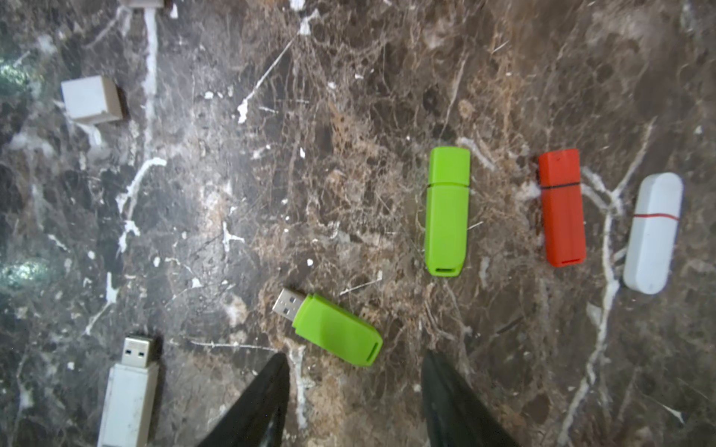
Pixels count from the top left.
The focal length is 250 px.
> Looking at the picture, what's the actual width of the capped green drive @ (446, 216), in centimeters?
2.1 cm
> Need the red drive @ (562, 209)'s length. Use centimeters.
5.5 cm
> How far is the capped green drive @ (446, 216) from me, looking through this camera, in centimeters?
12.2 cm
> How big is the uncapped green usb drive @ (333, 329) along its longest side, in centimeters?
5.6 cm
